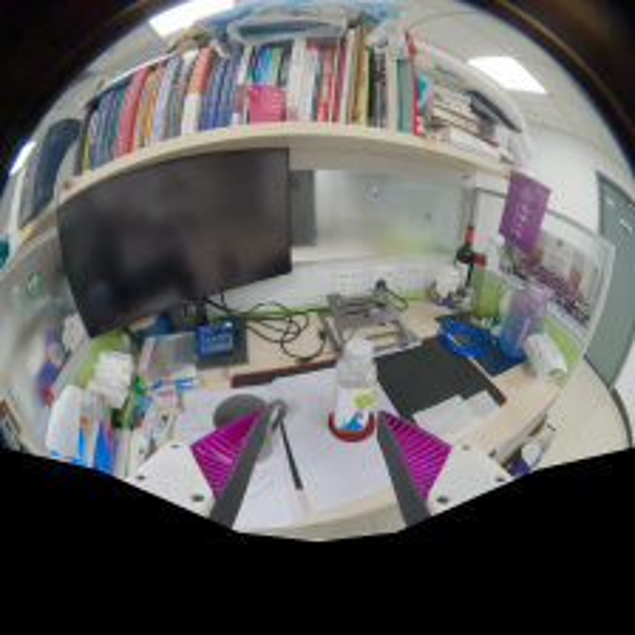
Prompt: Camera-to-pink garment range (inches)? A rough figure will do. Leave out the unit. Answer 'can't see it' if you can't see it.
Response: can't see it

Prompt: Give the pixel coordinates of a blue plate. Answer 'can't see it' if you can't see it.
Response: can't see it

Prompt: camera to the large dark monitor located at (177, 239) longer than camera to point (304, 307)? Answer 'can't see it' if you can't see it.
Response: nope

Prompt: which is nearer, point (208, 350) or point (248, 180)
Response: point (248, 180)

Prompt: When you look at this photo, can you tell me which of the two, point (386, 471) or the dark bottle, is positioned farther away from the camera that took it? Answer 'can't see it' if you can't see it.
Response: dark bottle

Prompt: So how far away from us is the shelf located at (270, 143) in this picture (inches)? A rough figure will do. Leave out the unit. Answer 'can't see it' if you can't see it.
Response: 15

